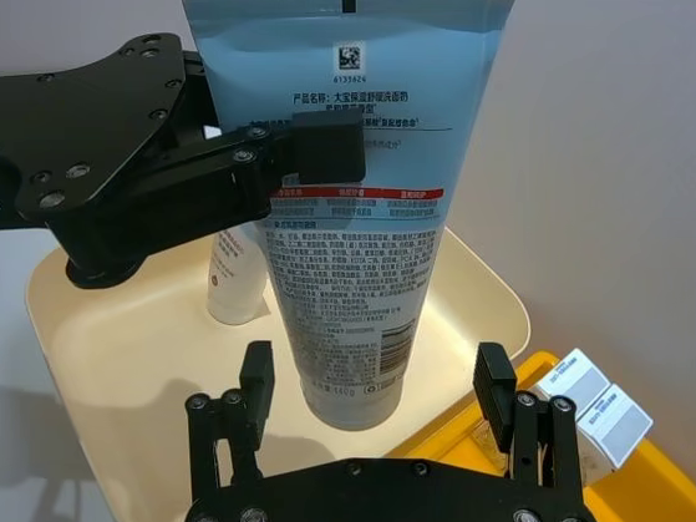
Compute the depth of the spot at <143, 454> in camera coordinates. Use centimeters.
Depth: 34.8 centimeters.
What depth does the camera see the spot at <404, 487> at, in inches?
It's roughly 4.5 inches from the lens.
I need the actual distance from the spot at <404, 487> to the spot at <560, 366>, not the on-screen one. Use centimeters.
Around 28.3 centimeters, point to point.
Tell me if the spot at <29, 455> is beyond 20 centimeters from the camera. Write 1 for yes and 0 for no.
1
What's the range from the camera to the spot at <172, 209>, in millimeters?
It's 116 millimeters away.
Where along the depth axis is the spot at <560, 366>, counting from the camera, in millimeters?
Depth: 359 millimeters.
